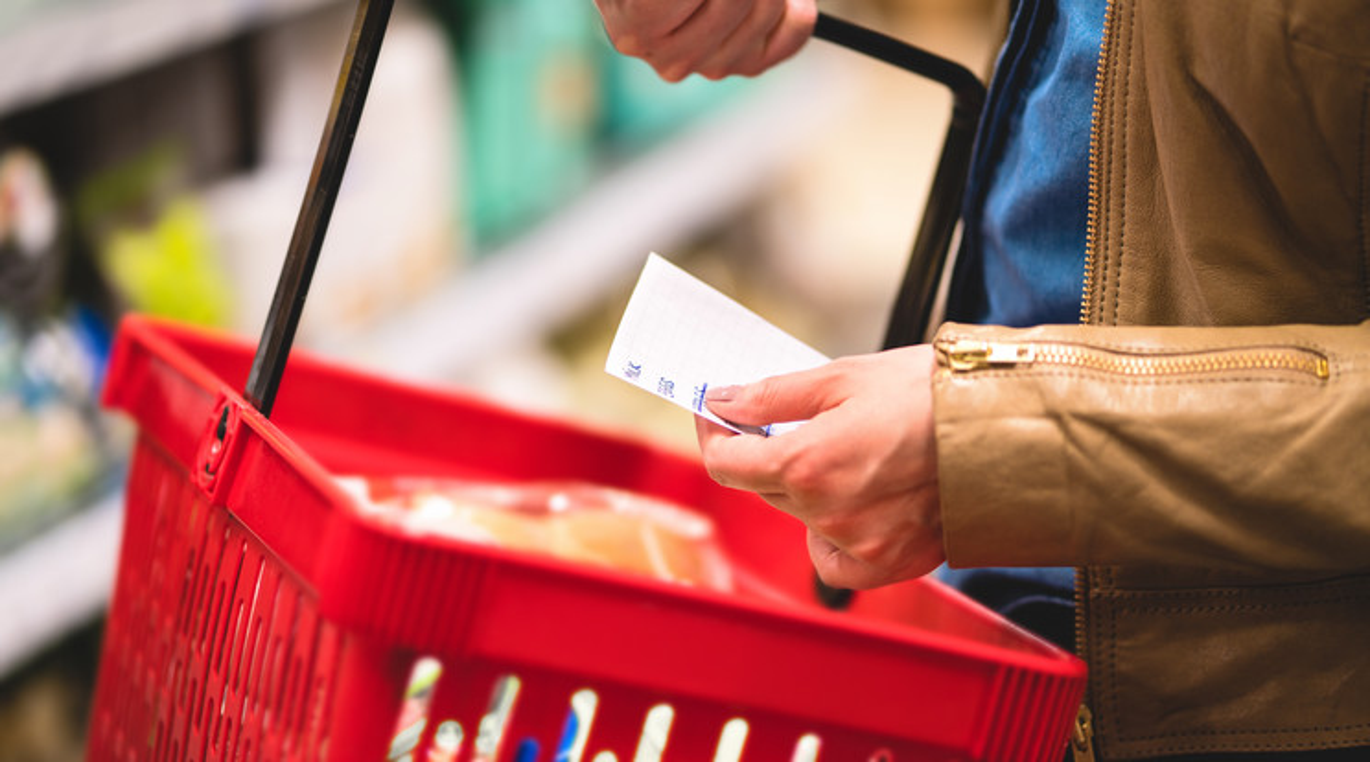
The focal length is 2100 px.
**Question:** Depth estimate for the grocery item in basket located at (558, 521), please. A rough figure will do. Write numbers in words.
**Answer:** one hundred seven centimetres

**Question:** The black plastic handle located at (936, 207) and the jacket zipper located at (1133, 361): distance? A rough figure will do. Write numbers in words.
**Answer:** twenty-three centimetres

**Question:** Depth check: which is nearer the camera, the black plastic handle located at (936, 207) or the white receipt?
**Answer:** the white receipt

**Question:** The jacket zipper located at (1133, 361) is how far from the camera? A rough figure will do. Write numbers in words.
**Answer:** eighty-five centimetres

